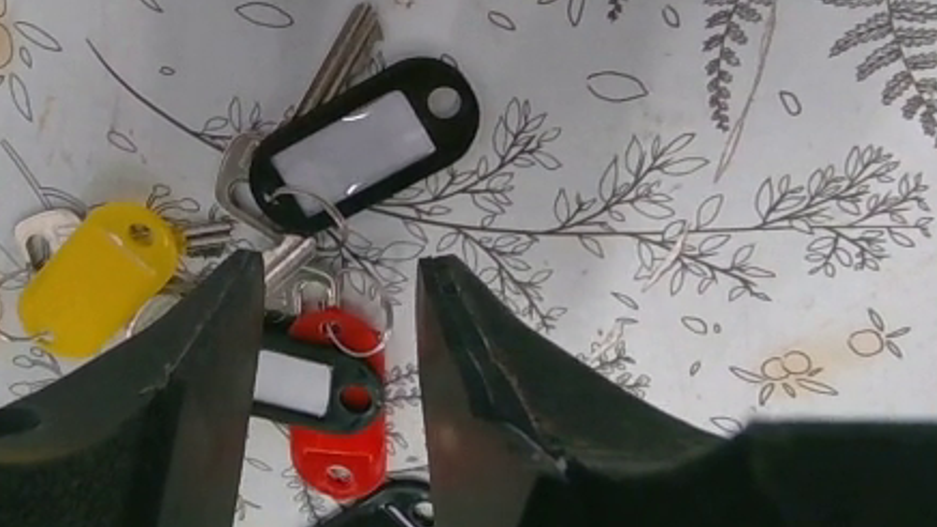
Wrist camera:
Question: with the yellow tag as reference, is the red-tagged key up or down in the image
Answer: Down

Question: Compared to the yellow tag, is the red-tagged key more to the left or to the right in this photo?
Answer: Right

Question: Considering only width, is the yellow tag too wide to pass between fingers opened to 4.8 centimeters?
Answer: No

